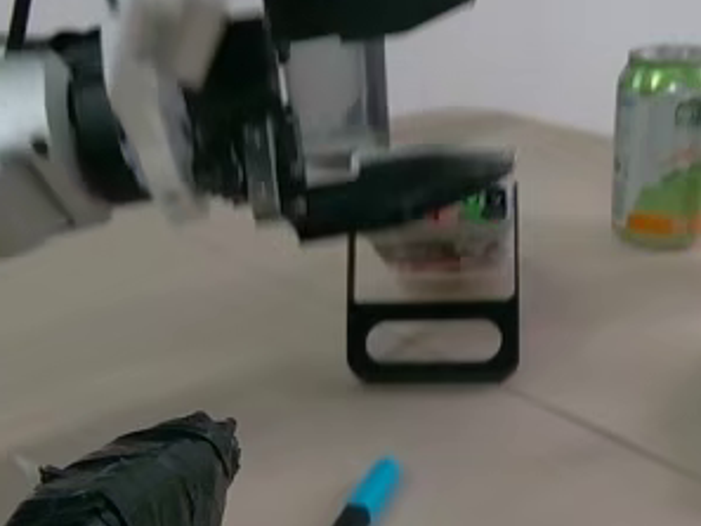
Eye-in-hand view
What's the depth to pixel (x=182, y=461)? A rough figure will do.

Pixel (x=182, y=461) sits about 9 cm away.

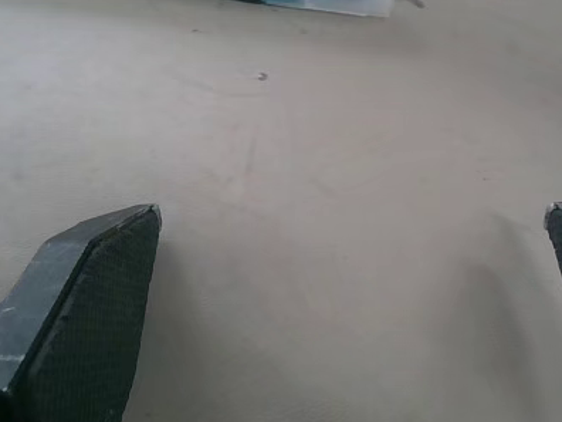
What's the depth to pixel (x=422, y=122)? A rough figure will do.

Pixel (x=422, y=122) sits about 13 cm away.

